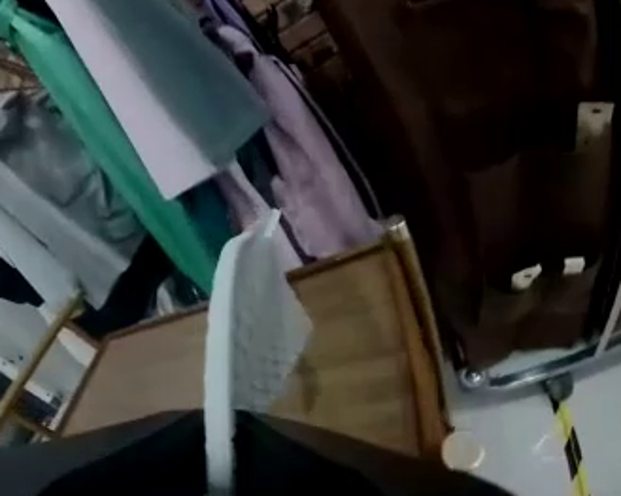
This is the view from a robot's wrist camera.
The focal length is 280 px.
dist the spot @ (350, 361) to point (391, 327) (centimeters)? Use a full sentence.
The segment joining the spot @ (350, 361) and point (391, 327) has a length of 5.6cm.
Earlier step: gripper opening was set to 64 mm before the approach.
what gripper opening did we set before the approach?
The gripper opening was set to 64 mm.
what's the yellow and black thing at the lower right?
a striped strip, looks like hazard tape
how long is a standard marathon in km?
about 42.2 km
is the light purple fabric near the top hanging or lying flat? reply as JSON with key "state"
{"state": "hanging"}
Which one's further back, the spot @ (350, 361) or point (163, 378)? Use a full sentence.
Of the spot @ (350, 361) and point (163, 378), the more distant from the viewpoint is point (163, 378).
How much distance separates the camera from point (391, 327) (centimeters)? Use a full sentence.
Point (391, 327) is at a depth of 29.8cm.
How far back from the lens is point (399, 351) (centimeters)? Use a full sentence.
From where the picture was taken, point (399, 351) is about 27.6cm away.
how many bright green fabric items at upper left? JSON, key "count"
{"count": 1}
